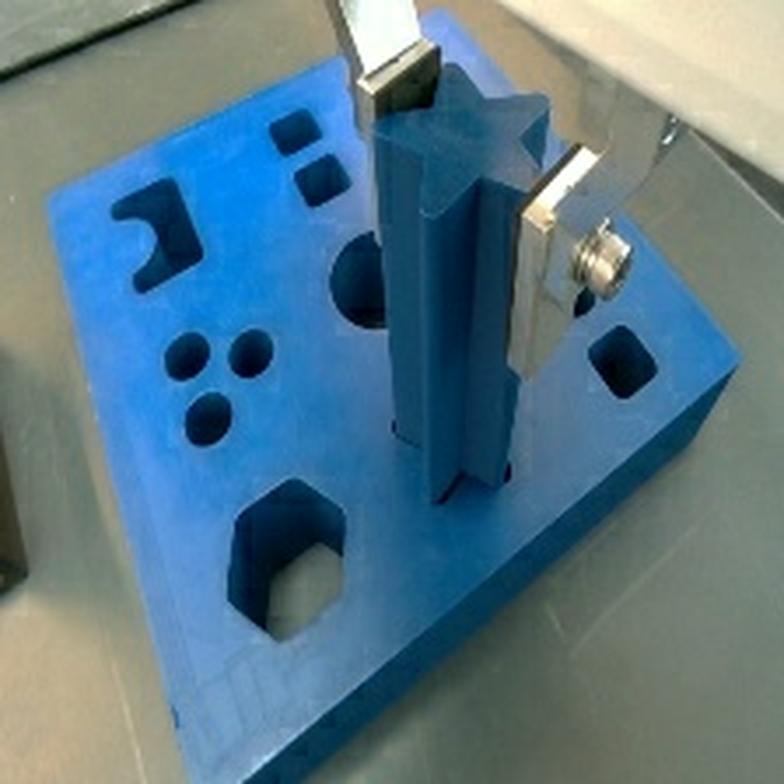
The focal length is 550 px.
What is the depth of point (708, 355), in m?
0.226
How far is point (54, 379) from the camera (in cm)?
27.7
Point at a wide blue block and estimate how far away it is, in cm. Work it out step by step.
Pixel: (218, 278)
Edges: (112, 164), (497, 608)
Size in pixels = √((497 - 112)² + (608 - 164)²) = 588 px
Physical size ≈ 24.4 cm
Distance from the camera = focal length × physical size / size in pixels = 550 × 24.4 / 588 = 22.8 cm
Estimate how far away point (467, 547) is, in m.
0.192
